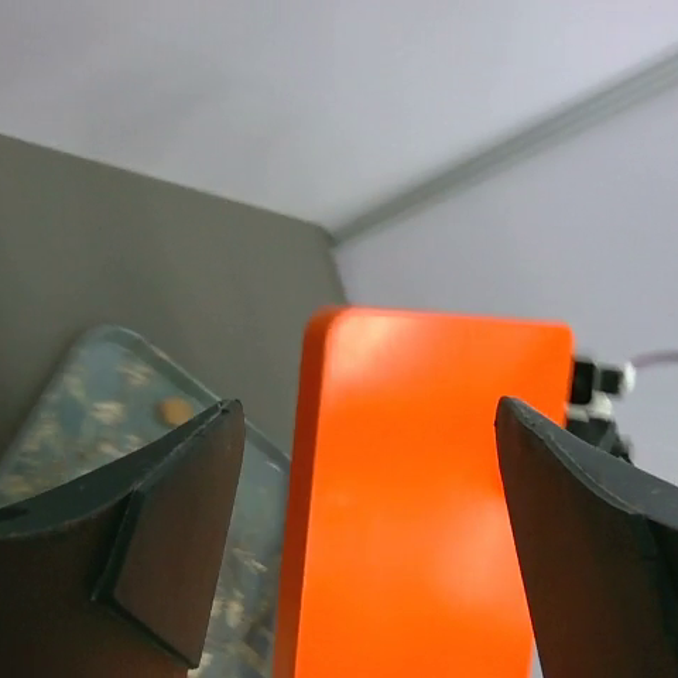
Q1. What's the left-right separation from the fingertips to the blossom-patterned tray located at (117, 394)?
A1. 0.234 m left

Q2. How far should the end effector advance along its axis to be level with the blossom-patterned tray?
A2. Approximately 0.208 m

